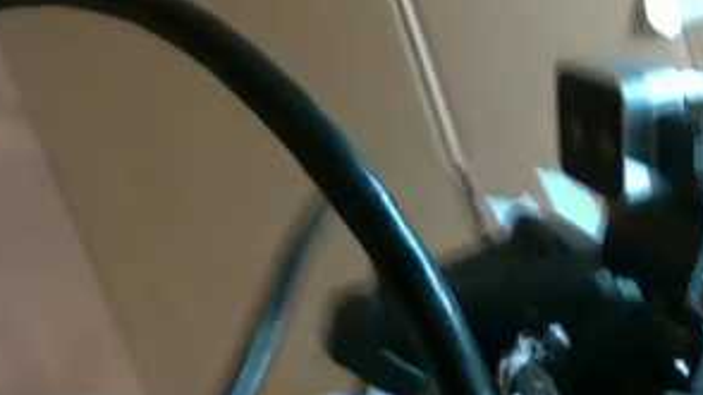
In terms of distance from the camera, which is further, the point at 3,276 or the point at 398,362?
the point at 3,276

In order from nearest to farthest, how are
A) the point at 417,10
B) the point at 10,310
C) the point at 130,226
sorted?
the point at 10,310 < the point at 417,10 < the point at 130,226

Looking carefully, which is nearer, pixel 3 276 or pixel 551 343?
pixel 551 343

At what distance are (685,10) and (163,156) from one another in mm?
634

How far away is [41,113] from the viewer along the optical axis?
0.935 meters

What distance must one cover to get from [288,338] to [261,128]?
257mm

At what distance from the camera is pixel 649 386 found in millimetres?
223

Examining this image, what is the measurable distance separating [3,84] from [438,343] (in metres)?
0.917

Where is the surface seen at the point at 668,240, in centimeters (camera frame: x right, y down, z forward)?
(9.8, 1.4, 23.1)

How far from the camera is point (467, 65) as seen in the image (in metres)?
0.896

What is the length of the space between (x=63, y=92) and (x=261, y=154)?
225mm

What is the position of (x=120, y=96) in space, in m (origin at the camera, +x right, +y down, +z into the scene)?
(-0.252, -0.115, 0.926)

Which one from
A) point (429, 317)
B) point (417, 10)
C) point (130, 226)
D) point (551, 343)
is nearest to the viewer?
point (429, 317)

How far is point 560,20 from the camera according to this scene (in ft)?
2.884

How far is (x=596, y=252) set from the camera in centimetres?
24.7

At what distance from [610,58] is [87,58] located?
1.957 ft

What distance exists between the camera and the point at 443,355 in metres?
0.079

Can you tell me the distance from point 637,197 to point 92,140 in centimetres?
79.9

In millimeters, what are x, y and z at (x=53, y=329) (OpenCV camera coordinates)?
(-288, 127, 857)

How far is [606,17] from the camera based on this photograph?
0.876 m

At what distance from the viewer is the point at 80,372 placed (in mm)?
875

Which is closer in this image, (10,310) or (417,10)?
(10,310)

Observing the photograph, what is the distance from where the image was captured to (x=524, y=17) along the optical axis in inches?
34.70
